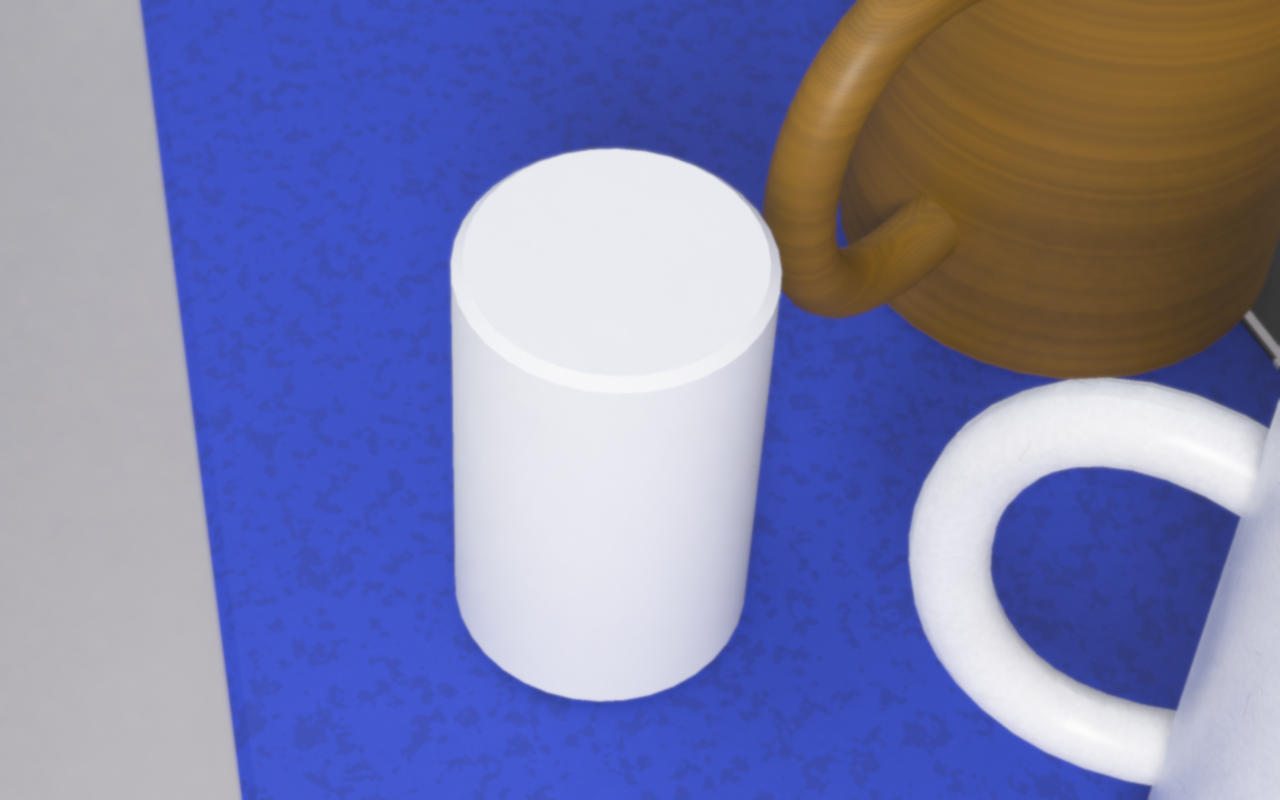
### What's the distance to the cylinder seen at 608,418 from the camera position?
I'd say 13.6 in.

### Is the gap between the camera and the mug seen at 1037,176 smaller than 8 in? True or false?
False.

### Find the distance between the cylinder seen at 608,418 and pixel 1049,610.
About 3.6 in, straight-line.

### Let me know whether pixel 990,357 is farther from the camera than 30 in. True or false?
False.

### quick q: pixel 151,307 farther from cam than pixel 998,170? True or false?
True.

